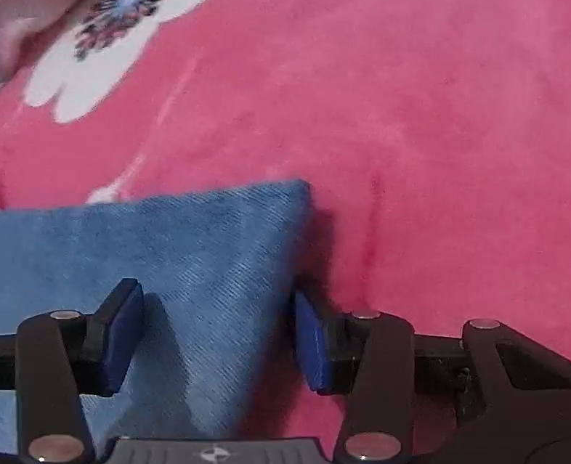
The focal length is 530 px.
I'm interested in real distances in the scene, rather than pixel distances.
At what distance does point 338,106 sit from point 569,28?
8.7cm

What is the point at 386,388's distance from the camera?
7.7cm

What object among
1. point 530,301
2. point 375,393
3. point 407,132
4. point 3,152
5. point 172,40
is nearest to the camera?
point 375,393

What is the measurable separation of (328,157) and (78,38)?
33.8 cm

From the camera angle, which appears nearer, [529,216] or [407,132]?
[529,216]

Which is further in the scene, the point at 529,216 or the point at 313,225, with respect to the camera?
the point at 313,225

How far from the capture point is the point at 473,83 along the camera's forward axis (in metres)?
0.162

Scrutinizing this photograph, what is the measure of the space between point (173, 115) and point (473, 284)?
6.88 inches

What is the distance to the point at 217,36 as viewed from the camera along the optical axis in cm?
27.6

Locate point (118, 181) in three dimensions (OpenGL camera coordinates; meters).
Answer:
(-0.079, 0.024, -0.251)

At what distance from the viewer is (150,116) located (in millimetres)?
268

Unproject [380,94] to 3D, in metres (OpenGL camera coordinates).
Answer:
(0.034, 0.047, -0.183)

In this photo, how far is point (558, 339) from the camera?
11.0cm

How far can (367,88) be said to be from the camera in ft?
0.619

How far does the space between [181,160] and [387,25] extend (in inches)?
4.06

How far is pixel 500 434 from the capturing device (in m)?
0.065

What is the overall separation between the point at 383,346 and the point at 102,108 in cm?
27.4

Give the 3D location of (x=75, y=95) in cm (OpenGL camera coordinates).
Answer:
(-14.5, 9.4, -35.0)

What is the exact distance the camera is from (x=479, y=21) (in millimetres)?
175

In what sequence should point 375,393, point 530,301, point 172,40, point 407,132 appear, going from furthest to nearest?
point 172,40
point 407,132
point 530,301
point 375,393

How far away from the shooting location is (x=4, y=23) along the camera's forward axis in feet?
1.428

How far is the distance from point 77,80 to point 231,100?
19.0cm
